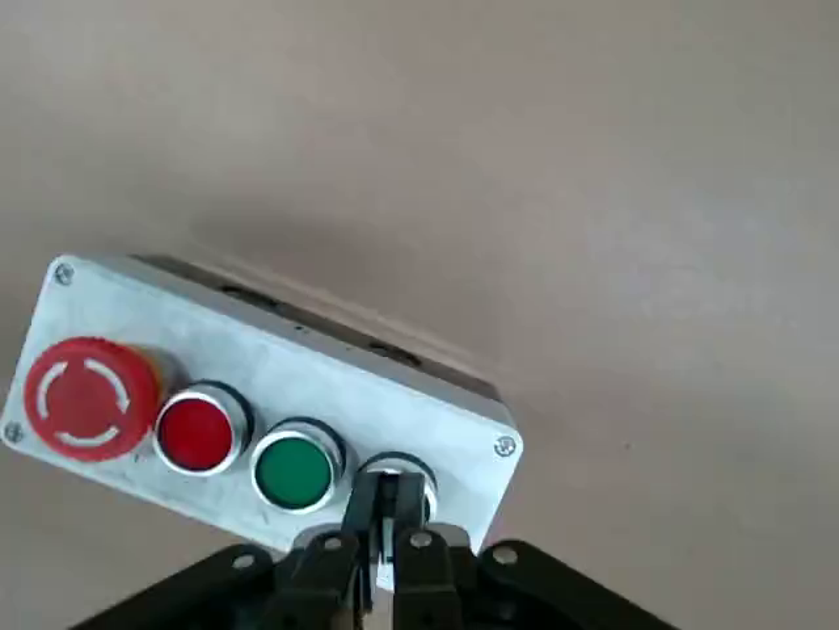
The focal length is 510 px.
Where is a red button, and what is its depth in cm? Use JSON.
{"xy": [92, 393], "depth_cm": 14.9}
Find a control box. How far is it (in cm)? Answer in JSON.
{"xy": [181, 387], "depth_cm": 16.7}
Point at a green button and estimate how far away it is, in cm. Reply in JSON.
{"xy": [292, 471], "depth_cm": 15.8}
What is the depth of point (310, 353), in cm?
16.7
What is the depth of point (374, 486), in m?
0.141
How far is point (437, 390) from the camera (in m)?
0.180
